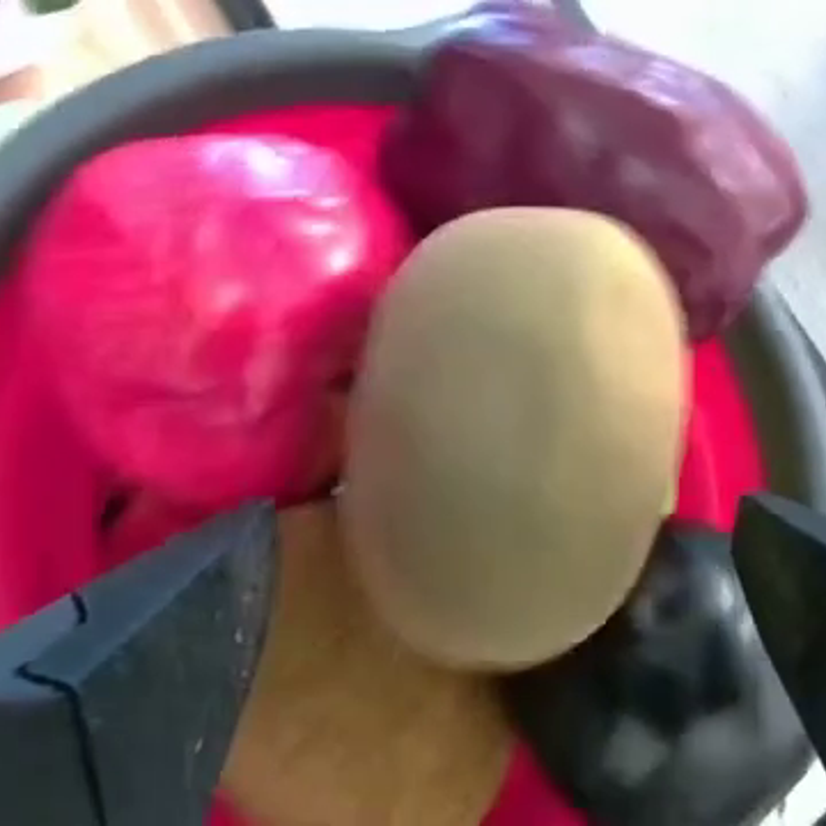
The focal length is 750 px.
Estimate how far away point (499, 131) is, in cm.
13.6
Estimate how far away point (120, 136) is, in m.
0.155
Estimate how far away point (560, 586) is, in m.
0.106
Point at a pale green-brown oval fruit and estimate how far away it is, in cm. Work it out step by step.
Position in the image: (521, 382)
Edge pixels: (496, 668), (533, 210)
Apparent span = √((533 - 496)² + (668 - 210)²) = 459 px
Actual span ≈ 6.7 cm
Distance = focal length · actual span / apparent span = 750 · 6.7 / 459 = 10.9 cm
